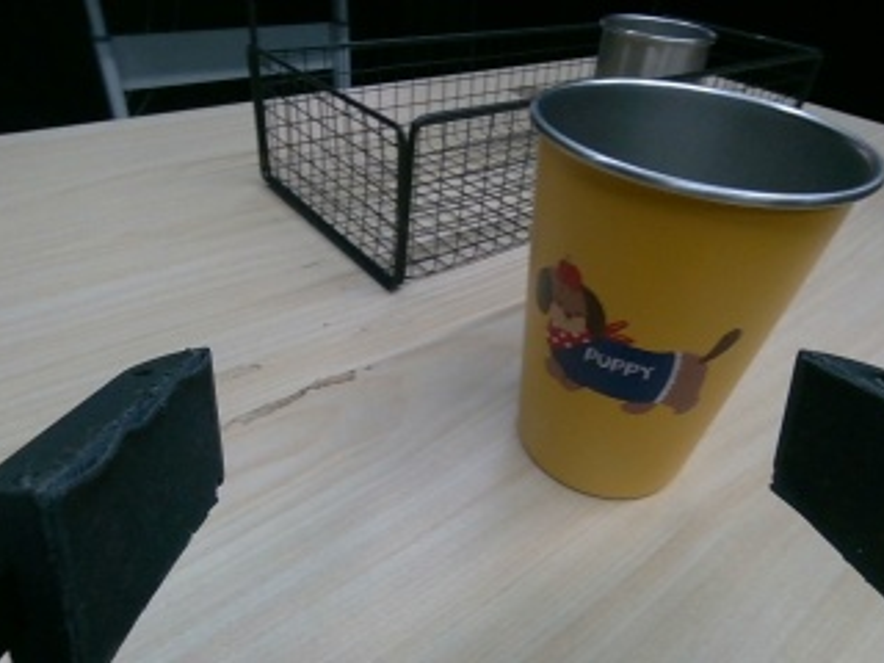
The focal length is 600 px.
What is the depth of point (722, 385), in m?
0.160
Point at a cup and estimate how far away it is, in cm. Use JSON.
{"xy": [700, 186], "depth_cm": 11.8}
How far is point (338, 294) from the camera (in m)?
0.277
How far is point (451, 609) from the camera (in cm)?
15.9
